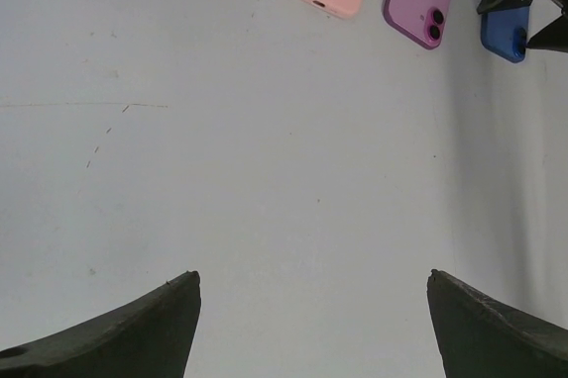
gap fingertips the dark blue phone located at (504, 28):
43.7 cm
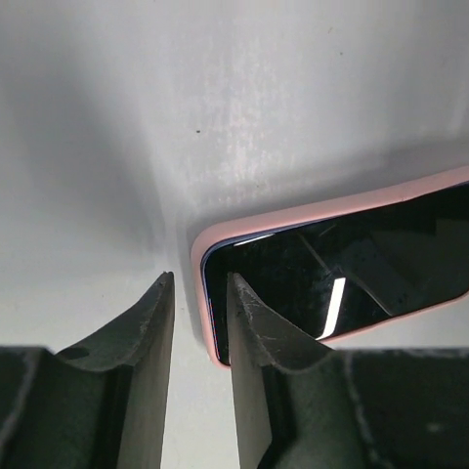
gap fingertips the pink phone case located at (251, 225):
3.1 cm
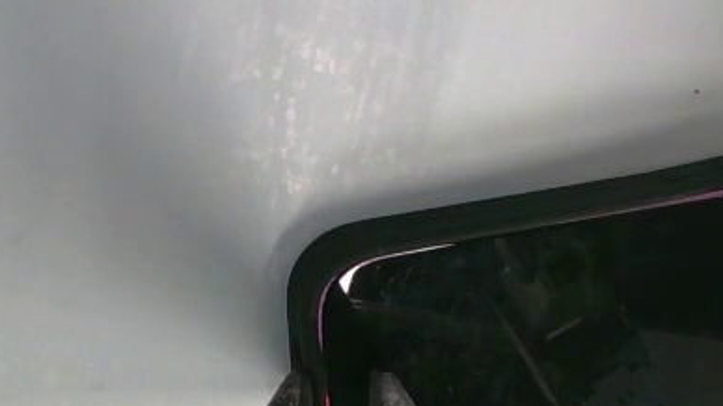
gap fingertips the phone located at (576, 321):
5.6 cm
